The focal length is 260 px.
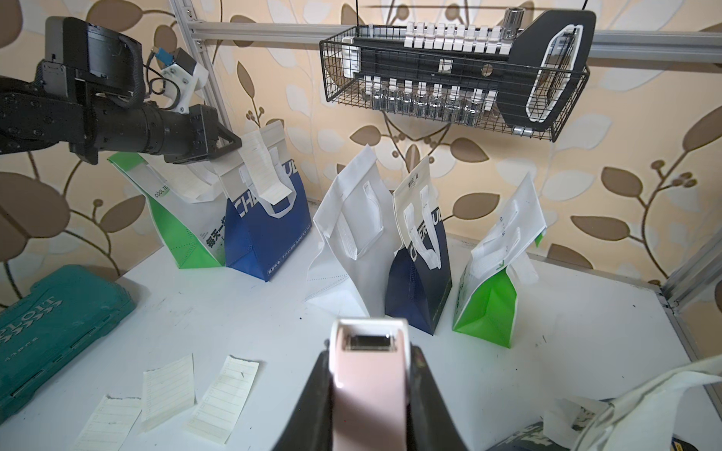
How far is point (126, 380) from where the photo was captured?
0.448 metres

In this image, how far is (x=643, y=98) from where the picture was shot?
1.355ft

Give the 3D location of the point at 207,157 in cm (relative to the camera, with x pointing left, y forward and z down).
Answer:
(24.5, 41.3, -10.3)

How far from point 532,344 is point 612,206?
316mm

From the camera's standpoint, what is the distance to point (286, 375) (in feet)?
1.456

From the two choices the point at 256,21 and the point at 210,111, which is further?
the point at 256,21

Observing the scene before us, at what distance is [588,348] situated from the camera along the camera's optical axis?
456 millimetres

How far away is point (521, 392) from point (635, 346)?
9.51 inches

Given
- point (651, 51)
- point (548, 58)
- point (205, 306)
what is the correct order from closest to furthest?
point (548, 58), point (651, 51), point (205, 306)

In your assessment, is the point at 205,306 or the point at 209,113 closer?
the point at 209,113

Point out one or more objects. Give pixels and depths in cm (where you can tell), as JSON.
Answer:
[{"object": "white tabletop", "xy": [548, 332], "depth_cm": 48.1}, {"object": "teal plastic case", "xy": [50, 324]}, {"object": "lined cream receipt slip", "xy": [263, 169], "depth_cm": 54.8}, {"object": "pale pink stapler", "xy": [366, 391], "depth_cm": 7.3}]

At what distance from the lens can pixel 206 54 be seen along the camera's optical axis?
694mm

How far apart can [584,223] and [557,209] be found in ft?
0.198

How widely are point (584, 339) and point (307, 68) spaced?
778 mm

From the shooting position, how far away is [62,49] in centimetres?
26.1

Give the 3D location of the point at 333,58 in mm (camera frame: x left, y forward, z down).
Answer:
(43, 413, -253)

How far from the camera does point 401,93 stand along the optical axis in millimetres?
407

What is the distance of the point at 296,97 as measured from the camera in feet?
2.174
